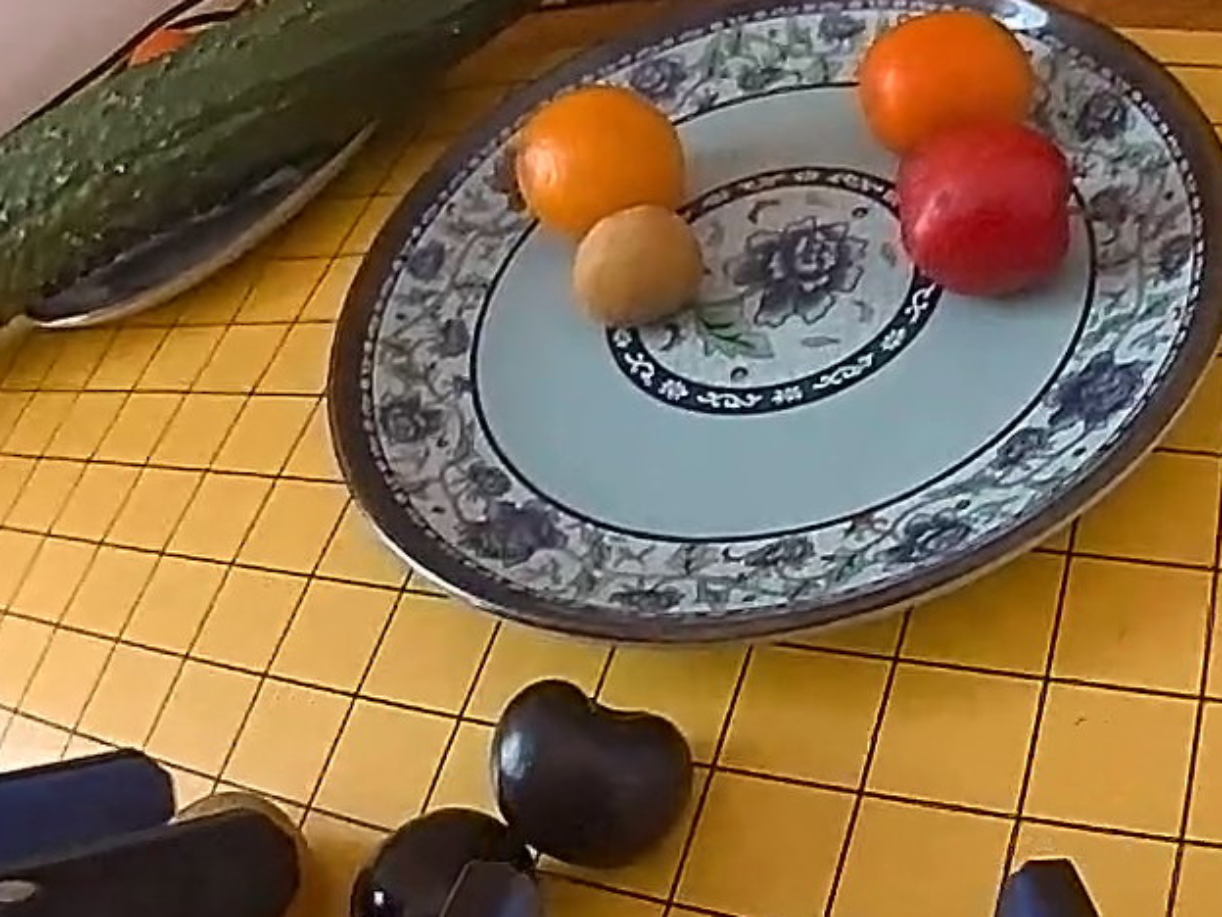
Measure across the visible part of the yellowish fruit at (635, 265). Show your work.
Real span: about 2.4 cm
Edge pixels: (572, 265), (702, 265)
Apparent span = 702 - 572 = 130 px
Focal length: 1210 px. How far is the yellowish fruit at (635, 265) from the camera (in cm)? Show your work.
Distance from the camera = focal length * real span / apparent span = 1210 * 2.4 / 130 = 22.3 cm
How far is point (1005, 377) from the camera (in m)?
0.203
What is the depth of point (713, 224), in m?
0.243
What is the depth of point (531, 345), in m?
0.236
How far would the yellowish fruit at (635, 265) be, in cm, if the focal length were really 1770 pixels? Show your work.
Distance from the camera = focal length * real span / apparent span = 1770 * 2.4 / 130 = 32.7 cm
